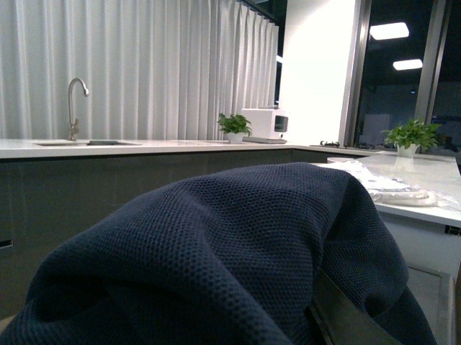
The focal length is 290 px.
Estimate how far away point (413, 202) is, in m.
0.683
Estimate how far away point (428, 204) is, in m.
0.681
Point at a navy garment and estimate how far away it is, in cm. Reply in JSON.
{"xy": [230, 251], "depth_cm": 6.7}
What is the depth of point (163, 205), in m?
0.072
